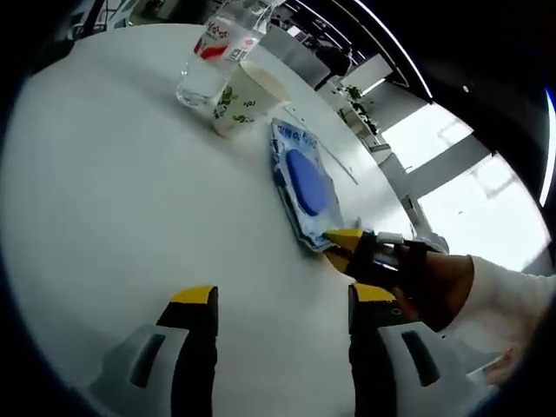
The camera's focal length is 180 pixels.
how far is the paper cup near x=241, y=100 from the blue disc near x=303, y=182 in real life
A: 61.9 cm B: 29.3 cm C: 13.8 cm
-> C
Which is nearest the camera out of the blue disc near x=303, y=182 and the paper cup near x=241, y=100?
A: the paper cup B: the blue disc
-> A
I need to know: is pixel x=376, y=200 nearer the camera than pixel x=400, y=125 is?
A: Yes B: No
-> A
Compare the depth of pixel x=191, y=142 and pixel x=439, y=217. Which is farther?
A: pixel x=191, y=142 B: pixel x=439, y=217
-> B
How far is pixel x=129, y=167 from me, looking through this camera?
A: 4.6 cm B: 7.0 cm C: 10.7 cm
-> C
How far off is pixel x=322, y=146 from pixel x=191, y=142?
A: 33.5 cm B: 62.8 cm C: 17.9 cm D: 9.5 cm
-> A
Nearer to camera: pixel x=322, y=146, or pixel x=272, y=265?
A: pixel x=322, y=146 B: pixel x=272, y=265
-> B
